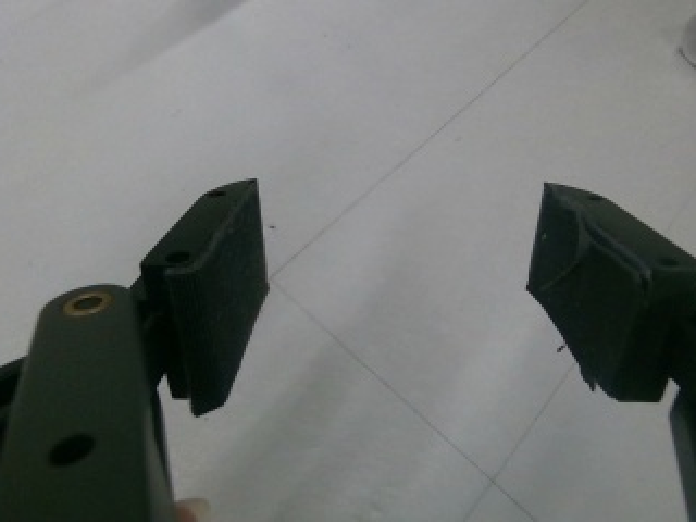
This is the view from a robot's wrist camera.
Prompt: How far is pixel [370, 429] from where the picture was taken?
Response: 138mm.

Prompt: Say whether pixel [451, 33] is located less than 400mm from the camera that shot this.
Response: Yep

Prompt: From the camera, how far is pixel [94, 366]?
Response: Pixel [94, 366] sits about 66mm away.

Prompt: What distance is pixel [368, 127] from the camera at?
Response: Depth: 192mm.

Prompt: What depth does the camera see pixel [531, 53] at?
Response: Maybe 211mm.

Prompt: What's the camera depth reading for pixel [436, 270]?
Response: Estimated at 161mm.

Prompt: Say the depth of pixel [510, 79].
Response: Estimated at 204mm.

